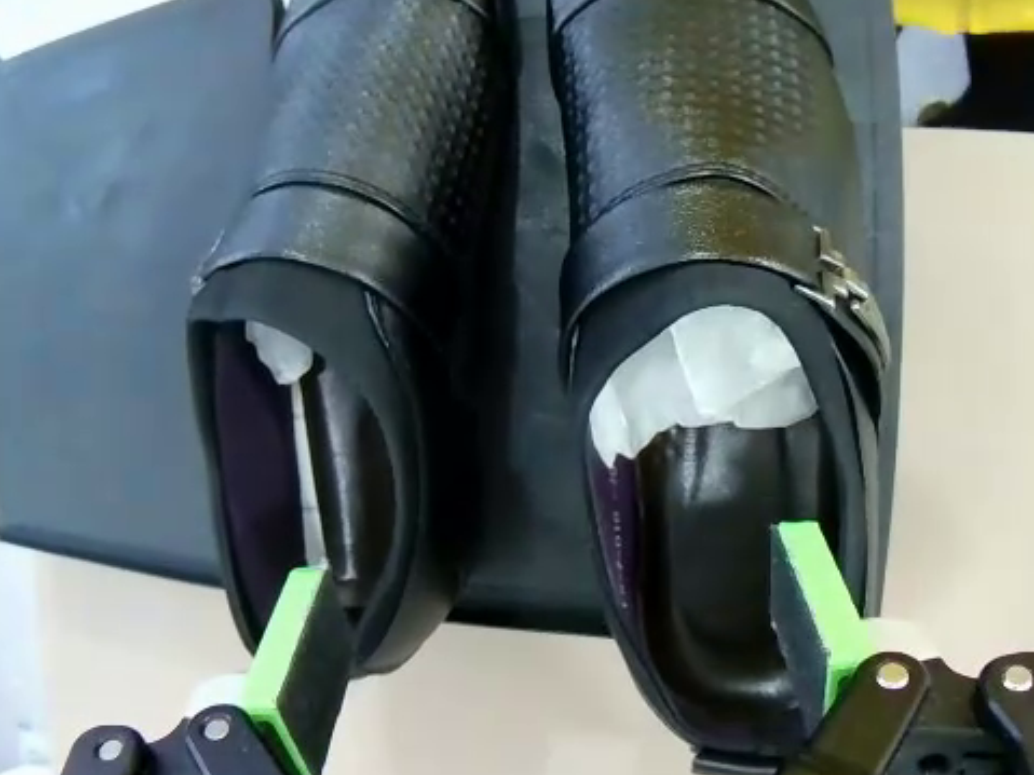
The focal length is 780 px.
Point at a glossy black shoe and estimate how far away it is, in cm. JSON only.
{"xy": [346, 253], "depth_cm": 18.6}
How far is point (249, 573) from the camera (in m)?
0.226
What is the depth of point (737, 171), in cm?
17.2
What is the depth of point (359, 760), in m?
0.345
